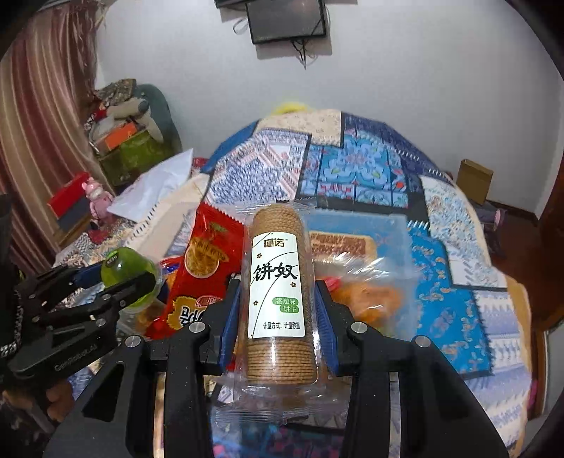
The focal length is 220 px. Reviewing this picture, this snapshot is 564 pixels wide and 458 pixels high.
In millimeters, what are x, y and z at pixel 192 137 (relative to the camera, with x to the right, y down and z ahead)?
(-621, -718, 1431)

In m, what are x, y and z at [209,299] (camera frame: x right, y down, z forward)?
(-0.047, 0.046, 0.143)

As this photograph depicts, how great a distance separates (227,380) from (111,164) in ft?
5.355

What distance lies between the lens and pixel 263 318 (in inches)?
3.61

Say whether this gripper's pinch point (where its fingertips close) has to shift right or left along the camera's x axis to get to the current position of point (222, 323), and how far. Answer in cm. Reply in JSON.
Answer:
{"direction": "left", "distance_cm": 2.3}

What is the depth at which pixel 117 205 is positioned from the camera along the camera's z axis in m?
0.761

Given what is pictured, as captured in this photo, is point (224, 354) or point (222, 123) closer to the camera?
point (224, 354)

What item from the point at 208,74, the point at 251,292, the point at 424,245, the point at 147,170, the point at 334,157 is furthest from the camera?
the point at 147,170

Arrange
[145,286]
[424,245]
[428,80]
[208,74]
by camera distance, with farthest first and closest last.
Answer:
[208,74] > [428,80] > [424,245] > [145,286]

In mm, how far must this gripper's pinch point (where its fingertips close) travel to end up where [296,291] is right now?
31

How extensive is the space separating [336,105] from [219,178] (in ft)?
3.214

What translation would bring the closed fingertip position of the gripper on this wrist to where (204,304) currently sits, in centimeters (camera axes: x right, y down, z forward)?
(-5.1, 1.3, 1.3)

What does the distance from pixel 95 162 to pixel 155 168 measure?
93.7 centimetres

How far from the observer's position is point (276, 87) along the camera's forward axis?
3.432ft

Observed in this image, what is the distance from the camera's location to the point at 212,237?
0.465 feet

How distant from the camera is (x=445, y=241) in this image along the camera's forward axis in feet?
0.785

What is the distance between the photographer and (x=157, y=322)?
0.137 meters

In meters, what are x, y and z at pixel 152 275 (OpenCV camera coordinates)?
(-0.097, 0.033, 0.151)

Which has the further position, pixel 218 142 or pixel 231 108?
pixel 218 142

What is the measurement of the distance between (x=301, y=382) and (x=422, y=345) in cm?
5.3

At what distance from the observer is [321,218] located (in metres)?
0.197

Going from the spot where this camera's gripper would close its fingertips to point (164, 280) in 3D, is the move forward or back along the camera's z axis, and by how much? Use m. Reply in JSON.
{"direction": "forward", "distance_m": 0.036}

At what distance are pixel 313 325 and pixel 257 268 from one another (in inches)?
1.57

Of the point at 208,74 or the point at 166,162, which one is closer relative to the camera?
the point at 166,162

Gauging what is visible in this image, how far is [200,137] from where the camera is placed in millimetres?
1415

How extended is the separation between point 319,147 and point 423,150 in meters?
1.063

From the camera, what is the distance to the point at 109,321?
8.8cm
